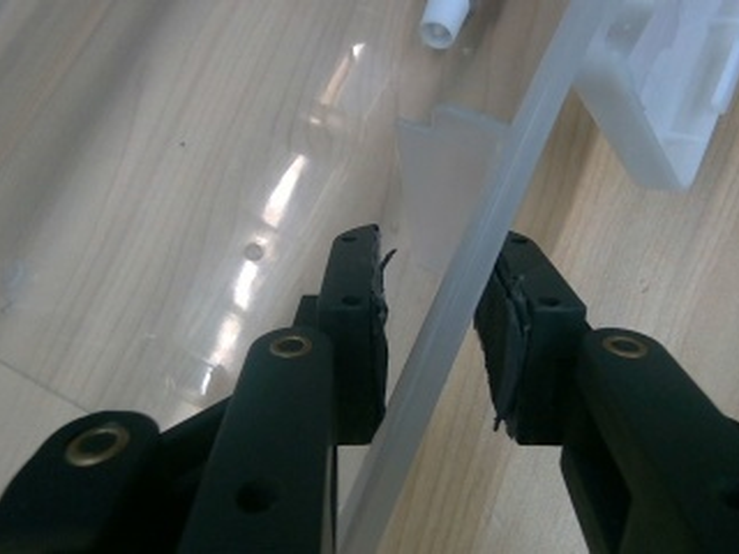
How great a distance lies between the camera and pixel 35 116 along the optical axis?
7.90 inches

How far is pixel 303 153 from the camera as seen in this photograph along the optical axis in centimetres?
18.6

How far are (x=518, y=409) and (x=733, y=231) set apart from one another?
0.13 metres

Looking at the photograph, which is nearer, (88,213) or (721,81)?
(721,81)

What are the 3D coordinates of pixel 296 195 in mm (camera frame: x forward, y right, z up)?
(183, -26, 30)

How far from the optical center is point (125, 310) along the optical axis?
0.591 ft

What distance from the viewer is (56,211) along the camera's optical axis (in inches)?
7.52

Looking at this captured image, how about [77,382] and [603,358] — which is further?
[77,382]

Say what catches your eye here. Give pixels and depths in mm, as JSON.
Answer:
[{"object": "white latch", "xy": [666, 81], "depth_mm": 114}]

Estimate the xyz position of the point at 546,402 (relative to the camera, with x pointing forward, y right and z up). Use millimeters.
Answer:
(81, 29, -21)

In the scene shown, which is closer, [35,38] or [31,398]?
[31,398]

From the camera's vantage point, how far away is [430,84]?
18.8cm

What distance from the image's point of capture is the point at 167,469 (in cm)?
6.6

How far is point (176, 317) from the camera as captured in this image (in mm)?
178

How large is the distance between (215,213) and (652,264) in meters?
0.15

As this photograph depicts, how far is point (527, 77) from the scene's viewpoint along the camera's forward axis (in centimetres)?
18.4

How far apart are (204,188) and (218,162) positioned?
1.1cm
